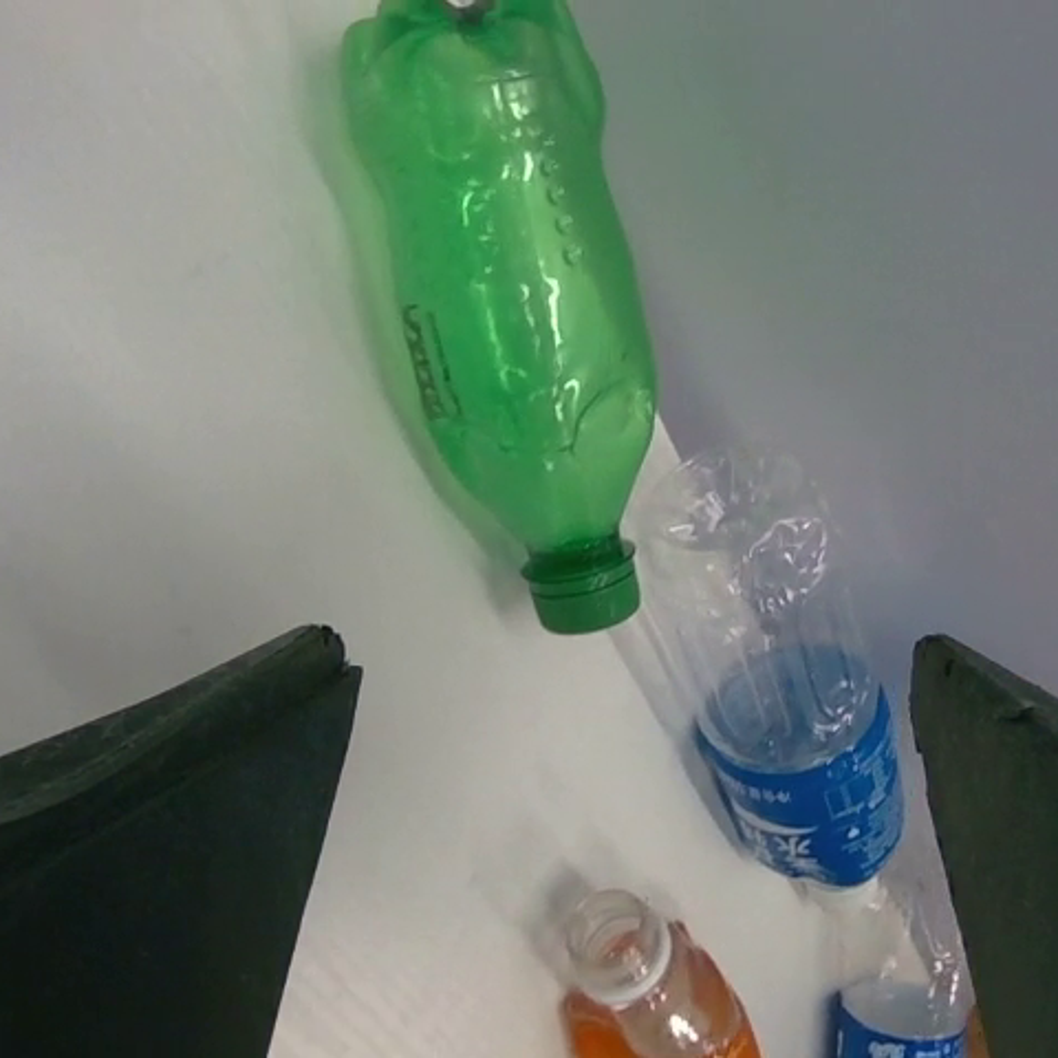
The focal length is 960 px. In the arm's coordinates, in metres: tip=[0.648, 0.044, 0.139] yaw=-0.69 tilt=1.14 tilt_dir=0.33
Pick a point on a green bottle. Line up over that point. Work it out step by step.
Green bottle: at (472, 78)
Spot straight below the gripper: (265, 608)
Offset right in the picture ≈ 0.018 m
Offset up in the picture ≈ 0.118 m
Picture right, in the arm's axes = (cos(yaw), sin(yaw)) = (cos(-0.69), sin(-0.69)) = (0.771, -0.637)
Picture up, in the arm's axes = (-sin(yaw), cos(yaw)) = (0.637, 0.771)
Move = offset right * picture right + offset up * picture up = 0.018 * (0.771, -0.637) + 0.118 * (0.637, 0.771) = (0.089, 0.080) m
New position = tip + move = (0.648, 0.044) + (0.089, 0.080) = (0.737, 0.124) m
Length of the move = sqrt(0.089^2 + 0.080^2) = 0.120 m
Lined up to begin with (within 0.02 m)? 0.120 >= 0.02, so no
